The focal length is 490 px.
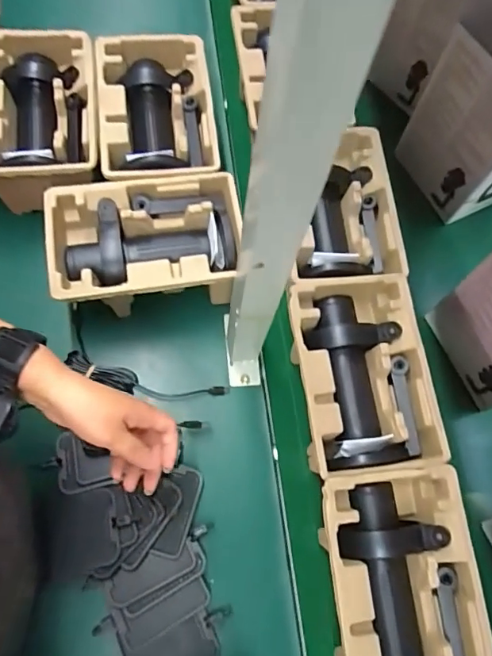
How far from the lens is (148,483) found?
47.7cm

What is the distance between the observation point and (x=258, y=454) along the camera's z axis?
627 millimetres

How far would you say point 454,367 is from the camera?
0.665 meters

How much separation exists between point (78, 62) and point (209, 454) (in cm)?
55.0

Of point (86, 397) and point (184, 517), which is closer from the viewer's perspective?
point (86, 397)

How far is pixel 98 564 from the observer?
0.523 m

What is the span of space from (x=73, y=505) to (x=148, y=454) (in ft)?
0.544

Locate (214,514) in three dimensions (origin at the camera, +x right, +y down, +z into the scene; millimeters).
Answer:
(-39, 232, 607)

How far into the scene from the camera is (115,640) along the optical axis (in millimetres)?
528

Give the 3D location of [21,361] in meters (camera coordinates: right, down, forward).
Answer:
(-0.182, 0.027, 0.398)

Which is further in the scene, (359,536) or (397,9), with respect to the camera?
(397,9)

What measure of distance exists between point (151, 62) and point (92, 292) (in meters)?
0.372

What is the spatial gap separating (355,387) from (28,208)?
19.47 inches

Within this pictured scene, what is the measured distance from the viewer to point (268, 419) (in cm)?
63.4

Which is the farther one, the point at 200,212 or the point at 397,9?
the point at 397,9

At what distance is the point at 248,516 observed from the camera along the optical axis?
23.91 inches

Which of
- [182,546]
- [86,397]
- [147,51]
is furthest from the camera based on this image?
[147,51]

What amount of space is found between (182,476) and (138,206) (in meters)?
0.332

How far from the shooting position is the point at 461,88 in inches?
24.45

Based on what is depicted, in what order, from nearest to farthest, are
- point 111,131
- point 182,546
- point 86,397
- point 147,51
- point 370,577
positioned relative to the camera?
point 86,397 → point 370,577 → point 182,546 → point 111,131 → point 147,51

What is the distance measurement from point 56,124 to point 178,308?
289 mm

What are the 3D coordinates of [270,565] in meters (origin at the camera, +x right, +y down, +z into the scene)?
(0.029, 0.286, 0.584)

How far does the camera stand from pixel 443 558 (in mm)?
494
